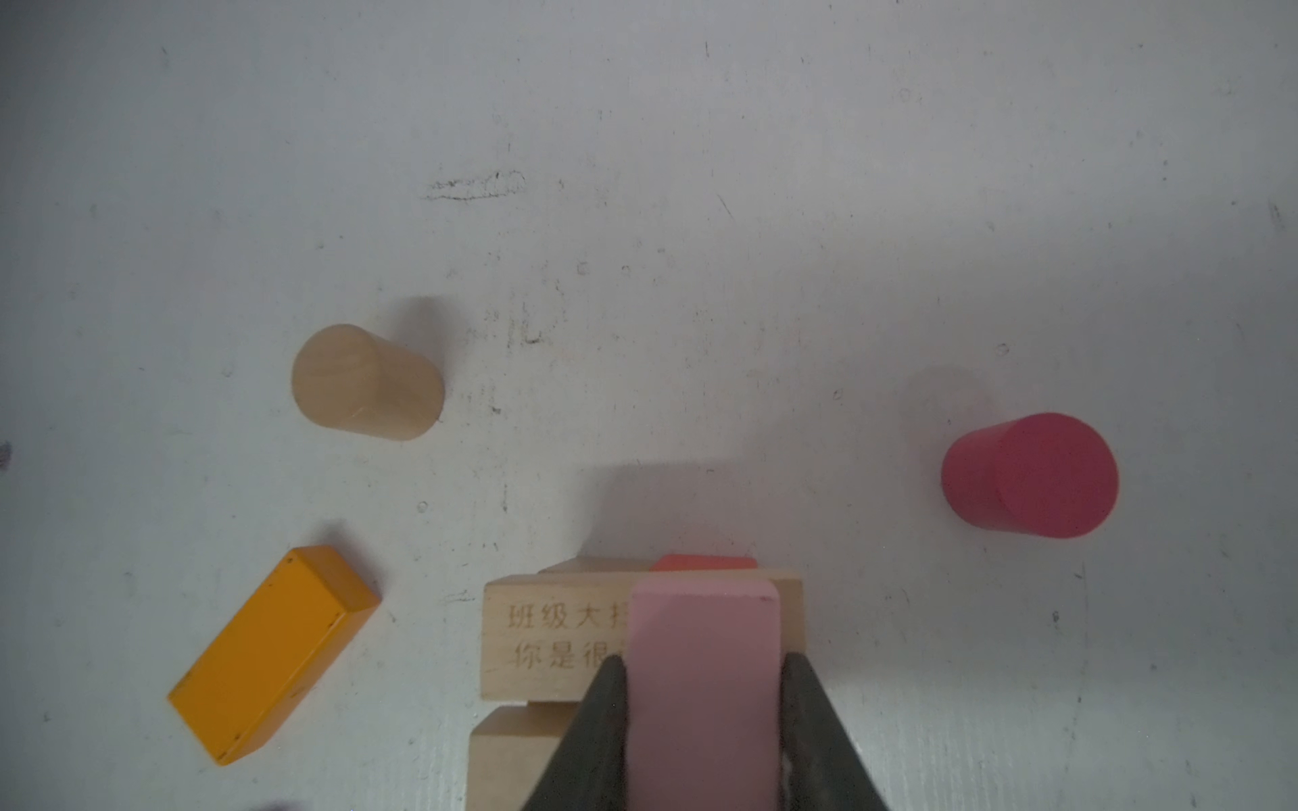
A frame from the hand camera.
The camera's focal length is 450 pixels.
Q1. If the left and right halves of the photo were swapped, would the orange block seen at column 313, row 603 end up in the left half? Return JSON.
A1. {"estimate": "no"}

Q2. Which of the orange block seen at column 313, row 603 or the red cylinder seen at column 1029, row 474 would a right-to-left scan of the image pass over first? Return JSON.
A2. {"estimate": "the red cylinder"}

Q3. To drag the red cylinder seen at column 1029, row 474 toward the centre of the photo, which way should it be pulled, right or left? Return JSON.
A3. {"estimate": "left"}

